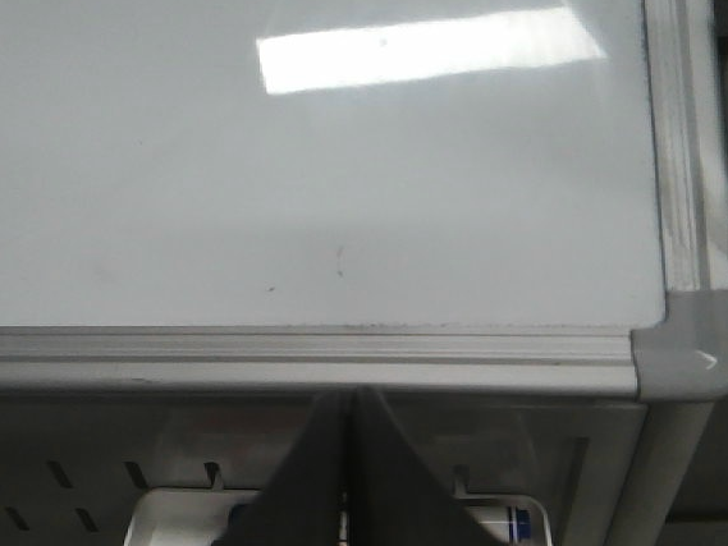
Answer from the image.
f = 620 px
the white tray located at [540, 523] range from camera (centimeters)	30.4
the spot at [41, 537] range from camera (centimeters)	34.8
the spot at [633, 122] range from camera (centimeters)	20.8
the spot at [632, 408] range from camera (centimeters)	22.1
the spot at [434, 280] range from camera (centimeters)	20.6
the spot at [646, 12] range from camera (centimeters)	19.8
